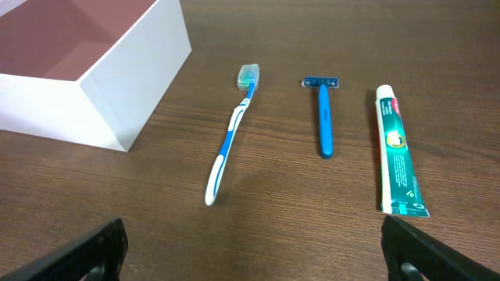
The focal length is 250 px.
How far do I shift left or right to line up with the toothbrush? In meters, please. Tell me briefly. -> The left/right gap between the gripper fingers and the toothbrush measures 0.017 meters left.
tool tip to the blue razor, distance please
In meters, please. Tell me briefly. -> The Euclidean distance from the gripper fingertips to the blue razor is 0.201 meters.
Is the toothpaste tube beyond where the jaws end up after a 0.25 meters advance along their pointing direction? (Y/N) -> N.
